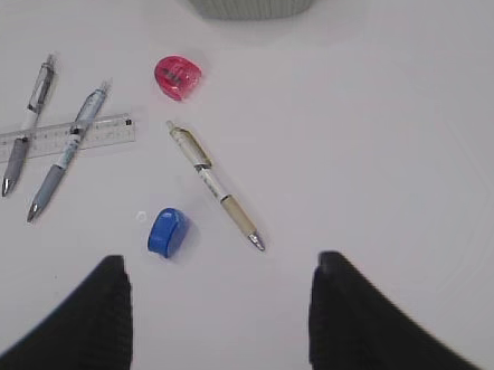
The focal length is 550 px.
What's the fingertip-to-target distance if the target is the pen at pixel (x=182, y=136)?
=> 37.9cm
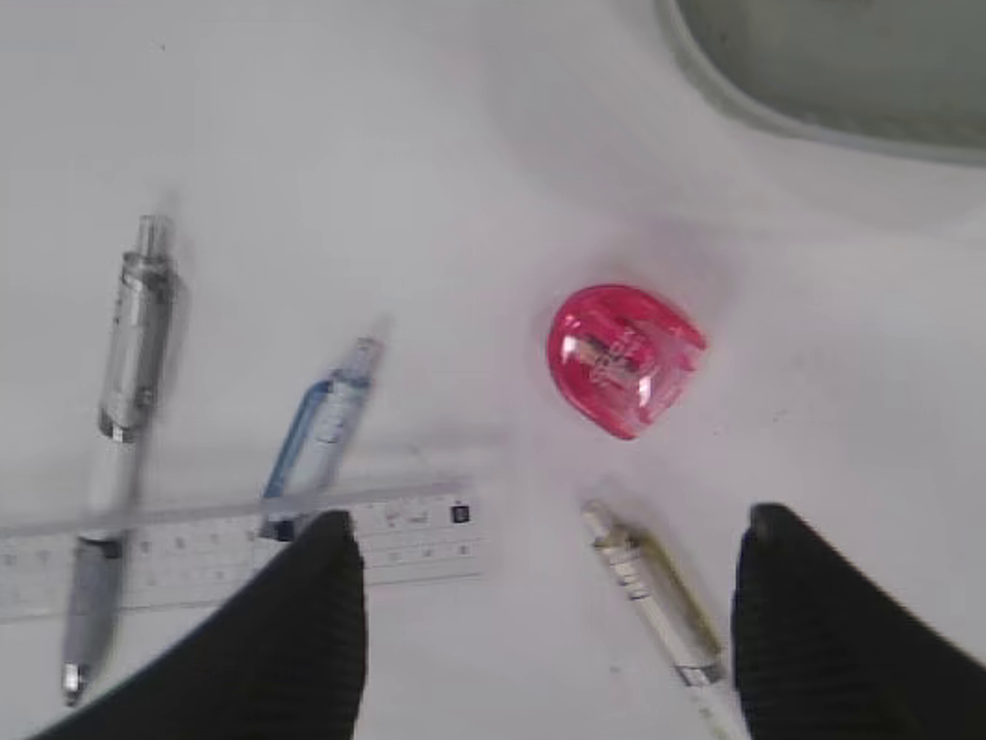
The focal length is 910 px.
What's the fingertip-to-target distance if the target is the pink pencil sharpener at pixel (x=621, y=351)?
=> 12.7cm
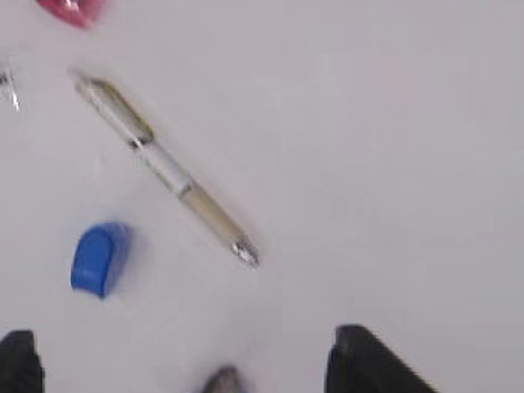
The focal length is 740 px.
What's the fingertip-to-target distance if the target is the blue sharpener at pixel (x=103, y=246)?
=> 24.4cm
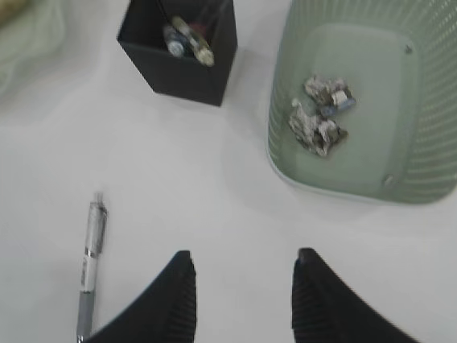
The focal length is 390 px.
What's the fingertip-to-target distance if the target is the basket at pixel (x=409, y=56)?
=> 35.3cm
